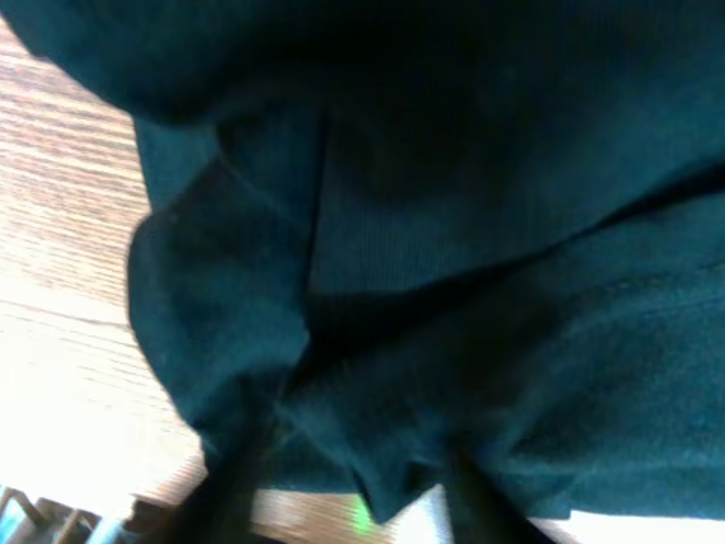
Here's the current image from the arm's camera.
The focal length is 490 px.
Prompt: farther from camera: the point at (191,506) or the point at (499,183)?
Response: point at (499,183)

Prompt: farther from camera: the point at (40,103) or the point at (547,198)?
Response: point at (40,103)

Prompt: What distance separates the point at (256,188) from the camera, in mm? Just the number.
Response: 107

Prompt: From this vantage point, how far off is the point at (180,88), in mm? Just the number.
Response: 105

